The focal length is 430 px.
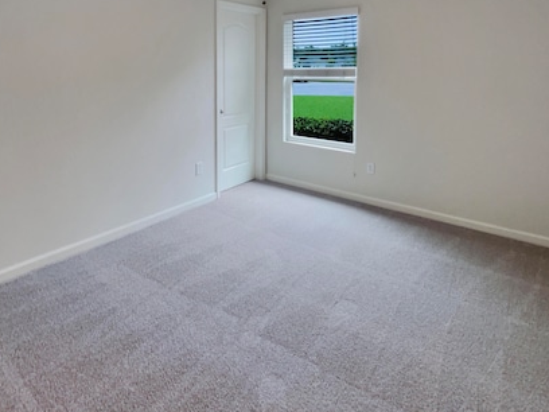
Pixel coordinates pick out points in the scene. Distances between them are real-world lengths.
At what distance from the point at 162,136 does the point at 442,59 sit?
2.58 meters

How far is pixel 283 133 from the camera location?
5.15 m

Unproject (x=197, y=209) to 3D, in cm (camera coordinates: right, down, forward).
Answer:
(-79, 3, 430)

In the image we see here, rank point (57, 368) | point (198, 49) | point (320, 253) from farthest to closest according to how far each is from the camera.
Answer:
point (198, 49)
point (320, 253)
point (57, 368)

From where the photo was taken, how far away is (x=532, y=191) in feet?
12.1

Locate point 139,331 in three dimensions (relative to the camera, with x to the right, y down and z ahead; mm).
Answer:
(-746, 681, 2361)

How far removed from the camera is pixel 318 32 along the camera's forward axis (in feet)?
15.1

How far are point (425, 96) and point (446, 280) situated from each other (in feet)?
5.80

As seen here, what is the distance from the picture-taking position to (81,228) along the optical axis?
3285mm

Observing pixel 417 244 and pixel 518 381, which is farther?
pixel 417 244

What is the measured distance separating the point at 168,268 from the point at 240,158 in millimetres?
2243

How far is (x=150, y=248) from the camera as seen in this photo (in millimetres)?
3387

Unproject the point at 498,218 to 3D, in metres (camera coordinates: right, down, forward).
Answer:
(1.87, 0.09, 3.90)

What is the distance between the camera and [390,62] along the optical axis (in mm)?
4144

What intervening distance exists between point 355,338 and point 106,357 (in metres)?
1.29

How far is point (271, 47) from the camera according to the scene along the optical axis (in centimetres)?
493

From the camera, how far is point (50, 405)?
1.83 meters

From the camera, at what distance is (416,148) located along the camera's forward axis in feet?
13.8

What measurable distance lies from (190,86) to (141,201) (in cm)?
120

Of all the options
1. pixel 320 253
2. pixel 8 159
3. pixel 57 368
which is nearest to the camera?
pixel 57 368

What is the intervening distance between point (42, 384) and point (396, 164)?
3.51 meters

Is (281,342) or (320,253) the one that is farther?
(320,253)
